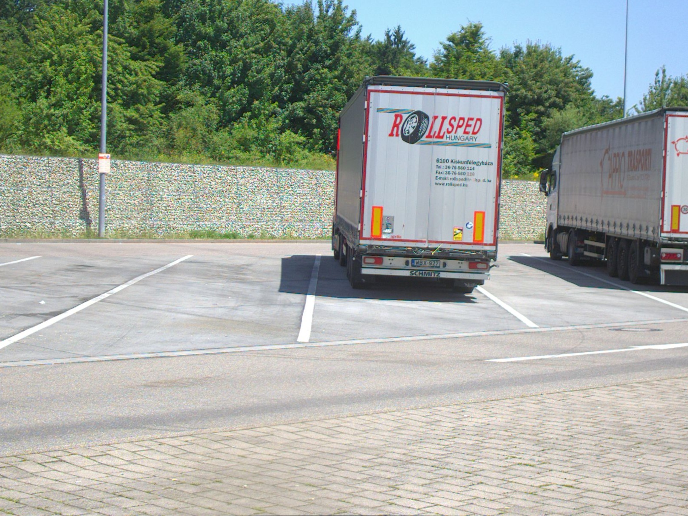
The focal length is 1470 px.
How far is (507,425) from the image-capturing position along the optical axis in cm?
1029

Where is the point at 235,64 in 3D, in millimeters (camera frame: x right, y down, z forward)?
(-4203, -7468, 57106)

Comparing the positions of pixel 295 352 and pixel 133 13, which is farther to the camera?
pixel 133 13

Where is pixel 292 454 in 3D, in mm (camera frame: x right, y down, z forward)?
(-312, 1172, 8852)

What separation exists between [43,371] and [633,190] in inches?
949

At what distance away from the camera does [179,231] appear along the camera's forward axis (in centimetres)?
5070

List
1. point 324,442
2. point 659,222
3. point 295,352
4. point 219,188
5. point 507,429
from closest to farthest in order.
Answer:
point 324,442 → point 507,429 → point 295,352 → point 659,222 → point 219,188

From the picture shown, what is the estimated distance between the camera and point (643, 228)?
35182mm

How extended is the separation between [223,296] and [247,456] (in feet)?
55.6

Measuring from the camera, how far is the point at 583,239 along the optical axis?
1710 inches

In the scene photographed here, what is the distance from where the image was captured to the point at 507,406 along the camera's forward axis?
36.4 ft

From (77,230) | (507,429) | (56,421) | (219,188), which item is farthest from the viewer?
(219,188)

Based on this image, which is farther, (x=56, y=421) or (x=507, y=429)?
(x=56, y=421)

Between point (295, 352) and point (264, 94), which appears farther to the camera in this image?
point (264, 94)

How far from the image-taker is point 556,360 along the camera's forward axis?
1665 cm

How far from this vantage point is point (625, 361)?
1649 cm

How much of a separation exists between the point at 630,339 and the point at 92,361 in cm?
784

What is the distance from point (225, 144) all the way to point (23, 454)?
46.7 m

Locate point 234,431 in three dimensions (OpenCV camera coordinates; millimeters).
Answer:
(-773, 1217, 10380)

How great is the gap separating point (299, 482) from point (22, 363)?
8.44 m

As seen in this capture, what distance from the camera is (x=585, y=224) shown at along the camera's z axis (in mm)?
43025

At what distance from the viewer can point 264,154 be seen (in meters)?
55.6

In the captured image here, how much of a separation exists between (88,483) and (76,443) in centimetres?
198
